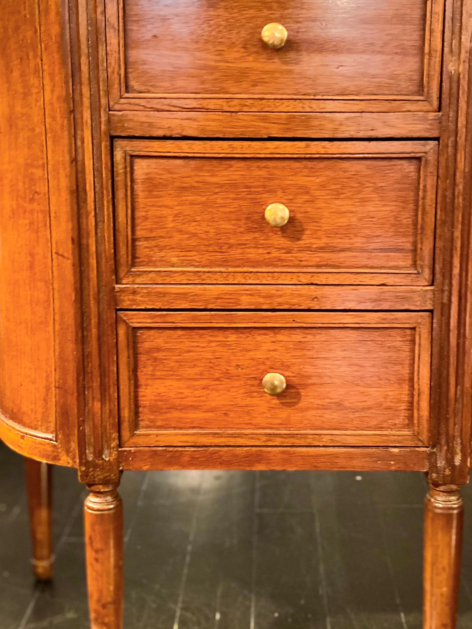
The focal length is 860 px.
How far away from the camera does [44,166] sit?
1.06 m

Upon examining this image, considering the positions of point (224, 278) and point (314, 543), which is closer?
point (224, 278)

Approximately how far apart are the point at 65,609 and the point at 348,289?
0.81 m

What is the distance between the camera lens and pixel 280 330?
109cm

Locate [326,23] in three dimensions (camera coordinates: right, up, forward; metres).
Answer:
(0.11, 0.34, 0.99)

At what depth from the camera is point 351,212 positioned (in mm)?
1047

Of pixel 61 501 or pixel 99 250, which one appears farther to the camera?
pixel 61 501

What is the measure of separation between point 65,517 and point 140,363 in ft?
2.81

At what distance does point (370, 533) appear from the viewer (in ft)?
5.73

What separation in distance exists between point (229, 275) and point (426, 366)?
0.28 meters

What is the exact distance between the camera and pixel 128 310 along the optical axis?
1087 millimetres

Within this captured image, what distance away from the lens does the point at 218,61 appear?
1.01 m

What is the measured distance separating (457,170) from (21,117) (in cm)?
54

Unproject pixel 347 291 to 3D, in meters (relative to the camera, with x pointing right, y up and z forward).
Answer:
(0.14, 0.03, 1.07)

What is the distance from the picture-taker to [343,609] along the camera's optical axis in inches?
58.8

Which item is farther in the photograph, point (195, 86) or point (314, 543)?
point (314, 543)

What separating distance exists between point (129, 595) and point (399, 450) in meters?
0.67

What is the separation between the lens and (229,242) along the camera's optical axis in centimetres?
106

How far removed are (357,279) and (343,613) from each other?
27.1 inches

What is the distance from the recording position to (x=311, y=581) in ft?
5.19

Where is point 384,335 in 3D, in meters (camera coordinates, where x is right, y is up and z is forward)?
(0.19, -0.03, 1.09)
